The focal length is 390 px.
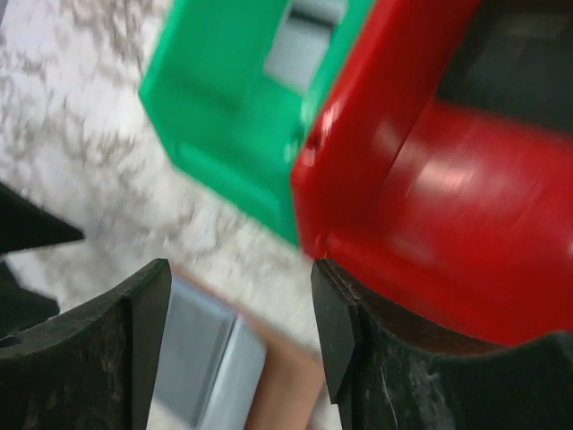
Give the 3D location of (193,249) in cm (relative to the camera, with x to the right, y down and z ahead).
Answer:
(-7.2, 2.7, 29.7)

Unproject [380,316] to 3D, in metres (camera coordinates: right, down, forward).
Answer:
(0.021, 0.023, 0.089)

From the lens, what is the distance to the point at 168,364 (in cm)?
28.5

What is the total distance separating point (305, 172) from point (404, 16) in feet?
0.23

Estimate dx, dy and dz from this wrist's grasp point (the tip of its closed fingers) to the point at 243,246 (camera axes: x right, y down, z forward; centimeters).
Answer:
(-1.3, 0.3, 12.4)

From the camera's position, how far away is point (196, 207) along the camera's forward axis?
29.9cm

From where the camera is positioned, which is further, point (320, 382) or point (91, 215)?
point (91, 215)

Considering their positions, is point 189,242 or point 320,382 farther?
point 189,242

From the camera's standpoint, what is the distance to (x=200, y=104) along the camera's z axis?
0.25m

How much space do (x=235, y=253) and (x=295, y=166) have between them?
130mm

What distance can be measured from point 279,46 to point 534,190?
0.572 ft

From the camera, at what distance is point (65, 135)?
41.2 centimetres

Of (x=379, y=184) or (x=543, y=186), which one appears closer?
(x=543, y=186)

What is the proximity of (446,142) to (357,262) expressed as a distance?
0.08 meters

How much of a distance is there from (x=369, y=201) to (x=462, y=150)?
0.05m

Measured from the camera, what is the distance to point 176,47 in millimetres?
219

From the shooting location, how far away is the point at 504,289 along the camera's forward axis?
189 mm

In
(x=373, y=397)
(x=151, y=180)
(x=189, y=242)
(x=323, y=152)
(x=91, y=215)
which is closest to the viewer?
(x=373, y=397)

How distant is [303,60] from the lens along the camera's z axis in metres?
0.25

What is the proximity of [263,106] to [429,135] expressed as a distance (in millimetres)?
113

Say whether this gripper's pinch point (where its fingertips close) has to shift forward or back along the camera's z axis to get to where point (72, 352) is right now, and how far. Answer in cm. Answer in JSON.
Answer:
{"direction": "back", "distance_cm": 8.4}

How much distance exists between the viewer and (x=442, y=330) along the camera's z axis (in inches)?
3.29

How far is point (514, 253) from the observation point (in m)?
0.19

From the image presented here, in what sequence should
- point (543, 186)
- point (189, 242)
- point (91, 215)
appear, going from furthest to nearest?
point (91, 215), point (189, 242), point (543, 186)

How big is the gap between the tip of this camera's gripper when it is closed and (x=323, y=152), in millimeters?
56

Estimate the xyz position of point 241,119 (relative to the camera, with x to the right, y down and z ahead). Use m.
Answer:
(-0.033, -0.068, 0.277)

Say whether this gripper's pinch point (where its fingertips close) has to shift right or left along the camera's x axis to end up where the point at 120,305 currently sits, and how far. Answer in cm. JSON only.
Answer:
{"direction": "left", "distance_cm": 2.3}
